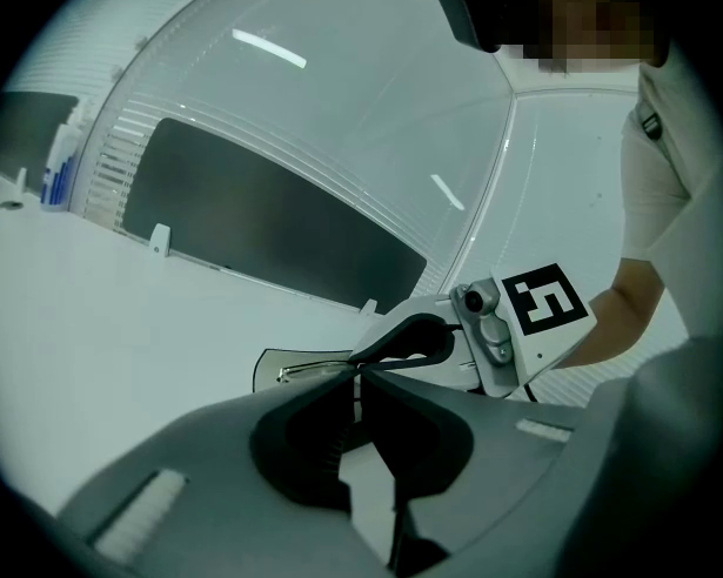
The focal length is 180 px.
Query: Measured from the camera, is the point at column 386, row 230 farther than the point at column 241, row 220?
Result: yes
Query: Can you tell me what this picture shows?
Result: A fisheye view shows two grippers meeting over a white surface, with a thin flat item between them, a person at the right and pale walls behind.
Query: What depth would a depth sensor at the camera report for the long dark panel at column 275, row 235? Roughly is fine.
Result: about 362 millimeters
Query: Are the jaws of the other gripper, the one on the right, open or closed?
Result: Closed at the tips
Query: Which is at a greater distance from the camera, the point at column 320, row 251 or the point at column 389, row 318?
Result: the point at column 320, row 251
Query: Where along the depth axis is the point at column 340, row 244, counting from the camera? Roughly is fine.
Result: about 447 millimeters
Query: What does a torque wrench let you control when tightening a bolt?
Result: How much turning force is applied
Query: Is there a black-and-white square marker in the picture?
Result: Yes, there is a square marker with a blocky black-and-white pattern.
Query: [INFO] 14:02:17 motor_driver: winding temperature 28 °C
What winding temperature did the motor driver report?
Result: 28 °C
